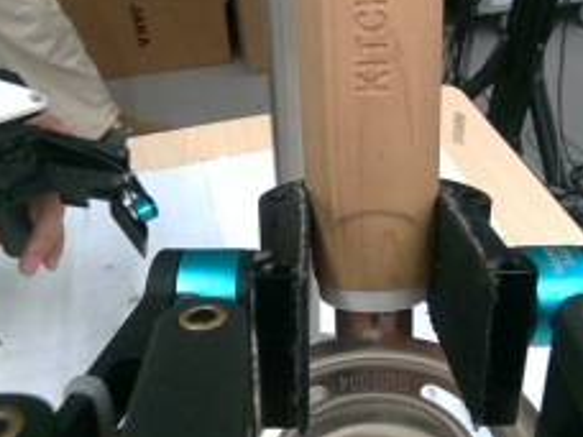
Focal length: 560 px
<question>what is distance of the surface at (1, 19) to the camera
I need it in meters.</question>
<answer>1.26 m</answer>
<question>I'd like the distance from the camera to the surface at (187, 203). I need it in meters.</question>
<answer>0.56 m</answer>
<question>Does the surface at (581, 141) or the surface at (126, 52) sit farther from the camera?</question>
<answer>the surface at (126, 52)</answer>
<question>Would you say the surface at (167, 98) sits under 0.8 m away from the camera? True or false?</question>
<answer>false</answer>
